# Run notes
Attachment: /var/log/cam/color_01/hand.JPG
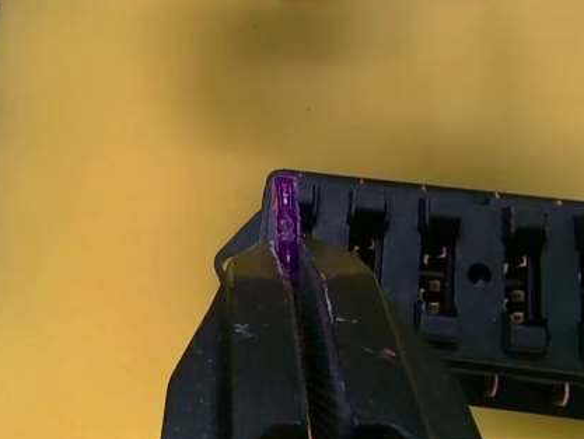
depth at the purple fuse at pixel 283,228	10 cm
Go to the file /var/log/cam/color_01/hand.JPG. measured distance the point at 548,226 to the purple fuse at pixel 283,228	6 cm
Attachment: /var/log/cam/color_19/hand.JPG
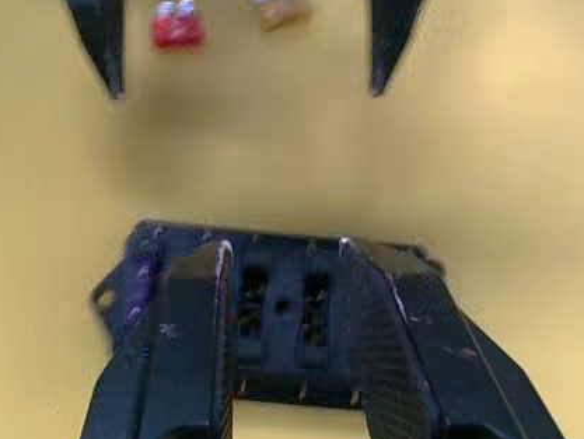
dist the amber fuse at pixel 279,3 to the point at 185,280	16 cm
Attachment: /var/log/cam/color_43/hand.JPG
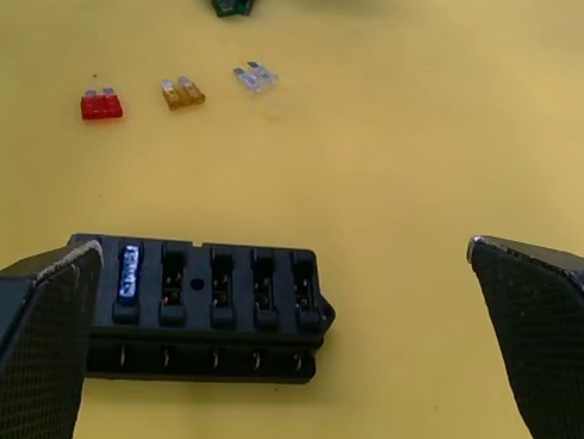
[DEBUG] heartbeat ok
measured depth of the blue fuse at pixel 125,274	17 cm
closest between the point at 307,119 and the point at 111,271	the point at 111,271
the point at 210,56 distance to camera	28 cm
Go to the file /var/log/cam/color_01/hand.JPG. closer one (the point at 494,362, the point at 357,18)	the point at 494,362
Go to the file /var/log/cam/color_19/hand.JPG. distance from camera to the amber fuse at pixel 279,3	20 cm
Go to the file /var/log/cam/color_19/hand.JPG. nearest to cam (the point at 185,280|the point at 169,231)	the point at 185,280
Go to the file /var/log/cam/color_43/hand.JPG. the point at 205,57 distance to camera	28 cm
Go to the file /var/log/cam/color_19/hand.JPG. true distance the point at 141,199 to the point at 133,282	3 cm
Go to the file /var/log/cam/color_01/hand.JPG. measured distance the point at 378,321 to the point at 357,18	12 cm
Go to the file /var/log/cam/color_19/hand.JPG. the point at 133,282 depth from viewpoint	15 cm
